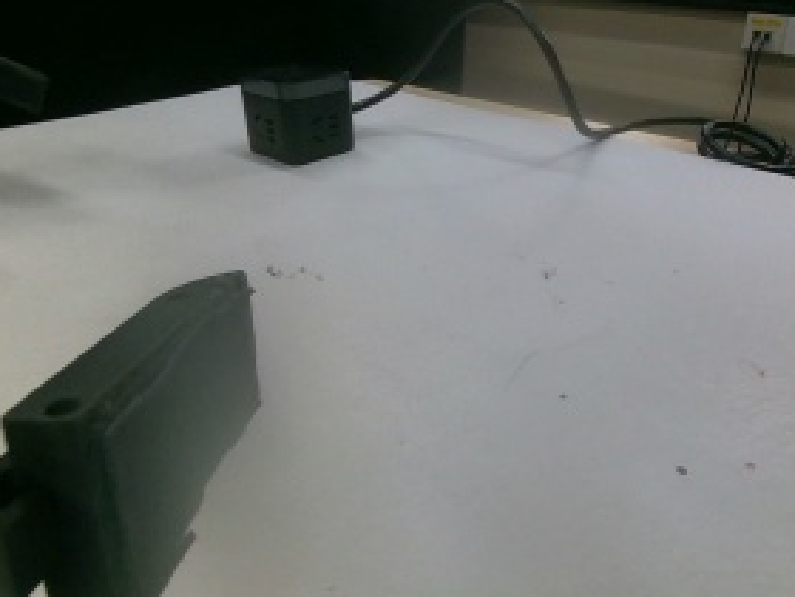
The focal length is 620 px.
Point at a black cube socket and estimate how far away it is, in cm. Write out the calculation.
Pixel: (293, 95)
Endpoints: (247, 118), (351, 111)
Apparent span = √((351 − 247)² + (118 − 111)²) = 104 px
Actual span ≈ 7.2 cm
Depth = focal length × actual span ÷ apparent span = 620 × 7.2 ÷ 104 = 42.9 cm
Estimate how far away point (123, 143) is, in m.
0.46
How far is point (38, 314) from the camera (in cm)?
26.0
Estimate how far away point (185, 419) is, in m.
0.07
